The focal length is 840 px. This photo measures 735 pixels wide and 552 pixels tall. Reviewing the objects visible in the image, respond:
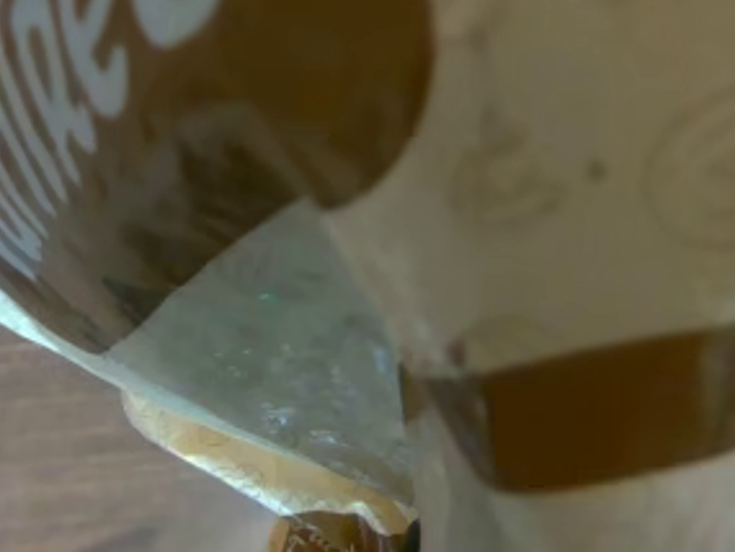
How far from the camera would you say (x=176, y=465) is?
0.19 m

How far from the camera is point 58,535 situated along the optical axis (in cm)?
20.3

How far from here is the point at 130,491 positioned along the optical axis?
0.19 meters

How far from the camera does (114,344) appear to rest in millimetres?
94

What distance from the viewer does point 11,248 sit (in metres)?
0.09

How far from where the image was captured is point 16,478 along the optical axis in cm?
19.4

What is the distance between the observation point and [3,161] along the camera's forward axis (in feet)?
0.28

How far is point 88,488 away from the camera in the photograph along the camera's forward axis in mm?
195

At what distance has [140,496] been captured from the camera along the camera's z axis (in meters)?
0.19
